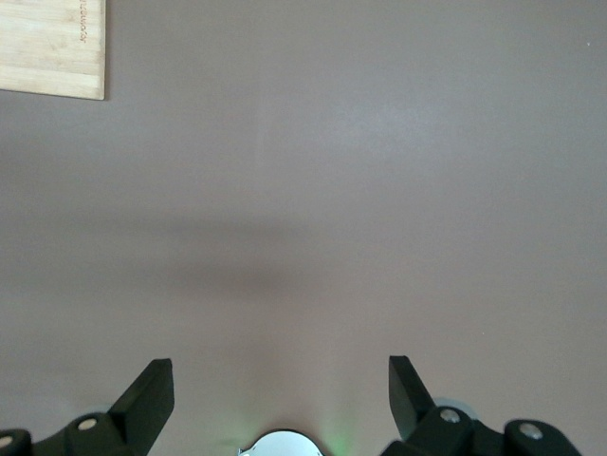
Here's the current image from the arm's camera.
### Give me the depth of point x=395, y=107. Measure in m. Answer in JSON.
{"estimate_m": 0.596}

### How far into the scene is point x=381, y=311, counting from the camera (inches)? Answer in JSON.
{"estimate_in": 25.7}

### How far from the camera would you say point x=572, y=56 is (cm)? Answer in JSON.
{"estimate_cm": 57.2}

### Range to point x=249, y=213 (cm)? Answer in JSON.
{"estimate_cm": 63.4}

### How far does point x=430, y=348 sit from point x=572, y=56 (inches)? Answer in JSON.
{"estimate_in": 20.9}

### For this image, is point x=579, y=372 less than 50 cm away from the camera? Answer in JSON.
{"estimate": false}

